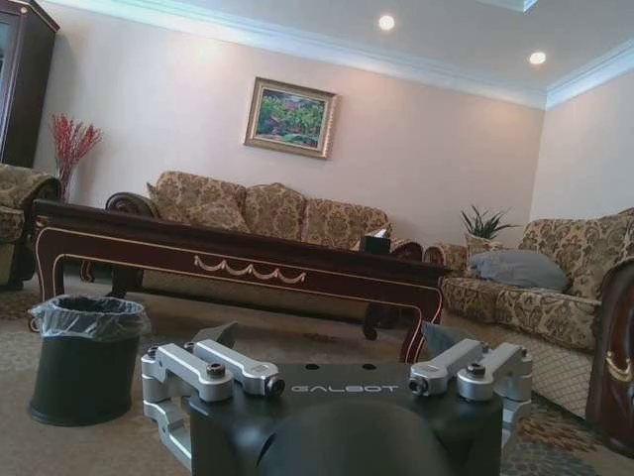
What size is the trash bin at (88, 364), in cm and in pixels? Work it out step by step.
True span ≈ 33.4 cm
Endpoints: (88, 425), (89, 297)
Span in pixels = √((89 − 88)² + (425 − 297)²) = 128 px
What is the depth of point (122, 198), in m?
2.54
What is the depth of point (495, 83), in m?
3.94
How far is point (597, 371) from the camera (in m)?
1.33
